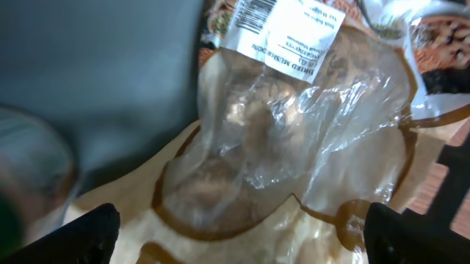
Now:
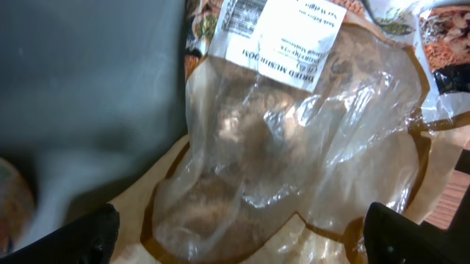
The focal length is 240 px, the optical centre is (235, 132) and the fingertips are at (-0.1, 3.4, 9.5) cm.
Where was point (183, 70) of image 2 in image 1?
[197, 60]
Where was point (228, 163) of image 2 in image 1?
[233, 146]
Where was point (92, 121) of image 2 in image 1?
[116, 102]
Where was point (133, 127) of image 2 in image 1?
[150, 109]
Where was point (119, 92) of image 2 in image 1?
[140, 77]
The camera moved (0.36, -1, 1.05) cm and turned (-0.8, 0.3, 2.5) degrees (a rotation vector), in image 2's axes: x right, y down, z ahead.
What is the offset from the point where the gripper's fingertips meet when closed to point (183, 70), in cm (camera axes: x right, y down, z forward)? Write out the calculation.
Match in image 1: (197, 60)
Lens distortion: small
Without the rotation = (197, 60) rotated by (0.8, -0.3, -2.5) degrees = (192, 58)
Parallax in y = 58 - 70 = -12 px
Pixels from centre = 58 - 132 = -74 px
Depth = (focal length × move down - pixels from centre × move ahead) / parallax = (240 × (-1) - (-74) × 1.05) / (-12) = (-240 - (-77.7)) / (-12) = -162.3 / (-12) = 13.5 cm
Right of the camera = (x - centre x) × depth / focal length = (183 - 235) × 13.5 / 240 = -2.9 cm
Down from the camera = (y - centre y) × depth / focal length = (70 - 132) × 13.5 / 240 = -3.5 cm
Offset = (right, down, depth) - fingertips = (-2.9, -3.5, 13.5) - (-0.1, 3.4, 9.5) = (-2.8, -6.9, 4.0) cm
Is that point where the fingertips would close? no
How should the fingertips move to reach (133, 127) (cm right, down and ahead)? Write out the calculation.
Match in image 1: (150, 109)
Lens distortion: small
Without the rotation = (150, 109) rotated by (0.8, -0.3, -2.5) degrees = (147, 109)
Parallax in y = 109 - 127 = -18 px
Pixels from centre = 109 - 132 = -23 px
Depth = (focal length × move down - pixels from centre × move ahead) / parallax = (240 × (-1) - (-23) × 1.05) / (-18) = (-240 - (-24.15)) / (-18) = -215.85 / (-18) = 12.0 cm
Right of the camera = (x - centre x) × depth / focal length = (133 - 235) × 12.0 / 240 = -5.1 cm
Down from the camera = (y - centre y) × depth / focal length = (127 - 132) × 12.0 / 240 = -0.2 cm
Offset = (right, down, depth) - fingertips = (-5.1, -0.2, 12.0) - (-0.1, 3.4, 9.5) = (-5.0, -3.6, 2.5) cm
Is that point where the fingertips would close? no
